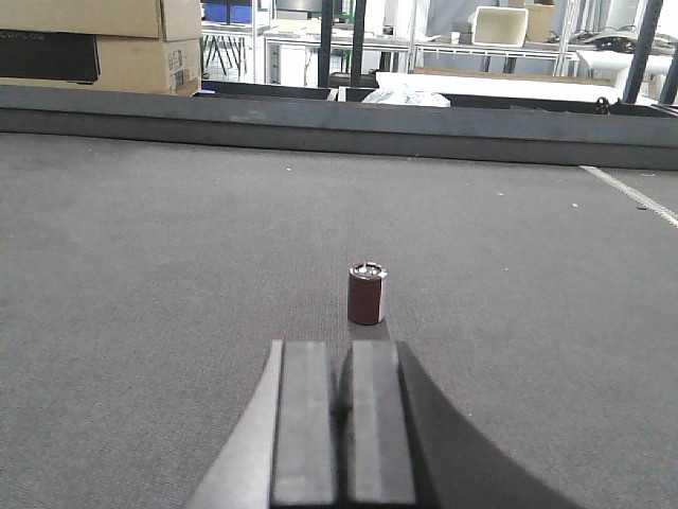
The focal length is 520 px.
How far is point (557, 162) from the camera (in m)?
0.893
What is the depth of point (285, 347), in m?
0.111
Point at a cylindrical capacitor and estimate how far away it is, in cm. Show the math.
Position in the image: (366, 276)
Opposite edges: (365, 325), (368, 262)
Size in pixels = sqrt((368 - 365)**2 + (325 - 262)**2) = 63 px
Real size ~ 5.0 cm
Distance = focal length * real size / size in pixels = 520 * 5.0 / 63 = 41.3 cm
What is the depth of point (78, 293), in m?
0.434
